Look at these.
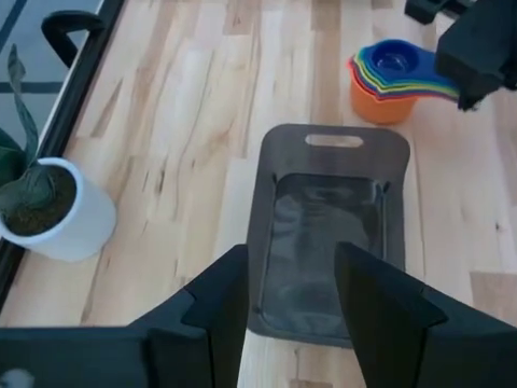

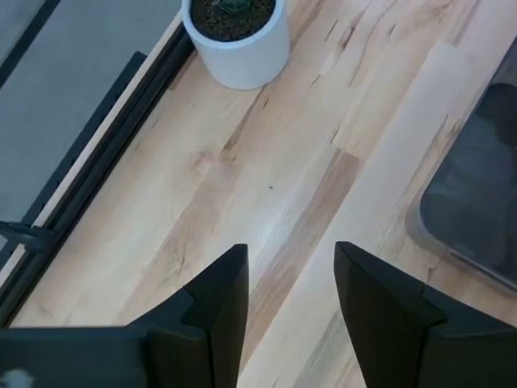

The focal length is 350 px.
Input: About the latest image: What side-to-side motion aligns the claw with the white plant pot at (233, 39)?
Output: 3 cm left
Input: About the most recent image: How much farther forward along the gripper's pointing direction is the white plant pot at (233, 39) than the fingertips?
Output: approx. 24 cm
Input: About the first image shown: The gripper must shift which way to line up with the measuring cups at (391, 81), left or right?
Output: right
